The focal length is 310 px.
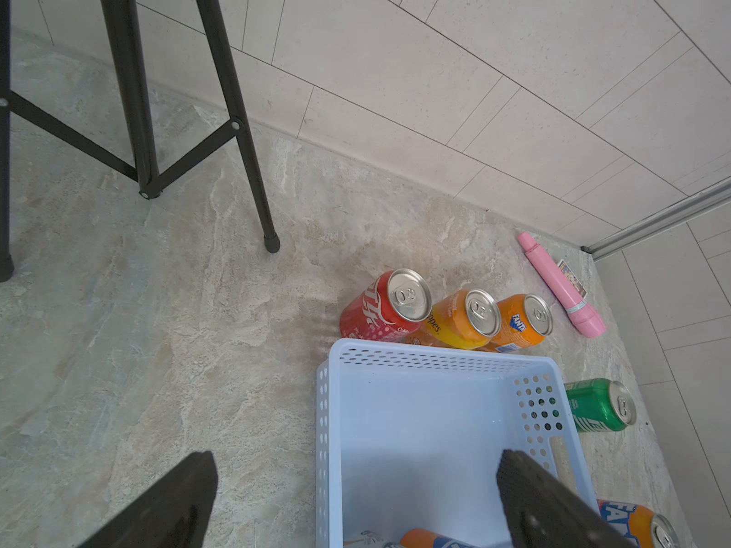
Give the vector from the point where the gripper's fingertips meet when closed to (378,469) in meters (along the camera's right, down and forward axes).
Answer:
(0.016, 0.147, 0.235)

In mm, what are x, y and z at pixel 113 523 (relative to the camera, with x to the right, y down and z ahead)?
(-54, 50, 61)

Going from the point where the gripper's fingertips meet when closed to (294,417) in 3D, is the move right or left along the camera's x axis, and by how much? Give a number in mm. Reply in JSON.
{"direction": "left", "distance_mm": 72}

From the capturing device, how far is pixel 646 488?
1.749 feet

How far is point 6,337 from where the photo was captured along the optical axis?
0.238 m

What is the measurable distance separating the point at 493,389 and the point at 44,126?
54.1cm

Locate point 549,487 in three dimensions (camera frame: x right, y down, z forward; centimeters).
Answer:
(4.4, 4.8, 7.2)

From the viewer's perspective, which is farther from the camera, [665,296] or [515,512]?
[665,296]

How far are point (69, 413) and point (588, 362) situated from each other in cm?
76.4

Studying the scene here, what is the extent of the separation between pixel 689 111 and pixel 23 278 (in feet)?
2.852

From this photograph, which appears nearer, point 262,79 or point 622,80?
point 262,79

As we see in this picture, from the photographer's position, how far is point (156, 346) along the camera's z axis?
283 mm

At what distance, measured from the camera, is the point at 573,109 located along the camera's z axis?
48.7cm

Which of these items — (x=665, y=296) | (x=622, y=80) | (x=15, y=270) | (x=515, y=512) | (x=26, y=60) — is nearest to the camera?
(x=515, y=512)

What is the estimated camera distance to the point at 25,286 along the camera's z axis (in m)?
0.256

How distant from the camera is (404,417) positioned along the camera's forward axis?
1.206ft

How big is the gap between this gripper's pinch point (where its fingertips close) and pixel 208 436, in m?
0.245

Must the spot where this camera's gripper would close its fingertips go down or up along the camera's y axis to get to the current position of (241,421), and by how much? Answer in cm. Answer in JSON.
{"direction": "down", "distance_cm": 8.0}

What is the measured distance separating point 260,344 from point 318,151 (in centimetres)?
29.3

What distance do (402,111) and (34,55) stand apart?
0.441m

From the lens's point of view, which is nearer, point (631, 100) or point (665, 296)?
point (631, 100)

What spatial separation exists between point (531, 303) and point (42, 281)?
511mm

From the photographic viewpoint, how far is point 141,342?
0.278 meters

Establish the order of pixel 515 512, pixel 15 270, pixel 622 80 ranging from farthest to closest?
1. pixel 622 80
2. pixel 15 270
3. pixel 515 512

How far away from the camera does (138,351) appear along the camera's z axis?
0.275 m

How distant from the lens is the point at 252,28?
37.6 centimetres

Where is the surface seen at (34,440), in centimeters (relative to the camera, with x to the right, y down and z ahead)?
(-25.3, 11.9, 22.2)
